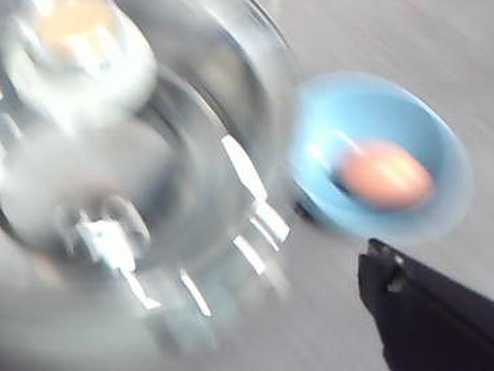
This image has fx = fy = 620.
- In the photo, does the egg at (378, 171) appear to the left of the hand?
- no
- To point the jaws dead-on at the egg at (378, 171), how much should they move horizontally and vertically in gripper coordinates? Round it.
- 14 cm to the right; 10 cm down.
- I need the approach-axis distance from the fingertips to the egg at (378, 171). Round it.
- 28 cm.
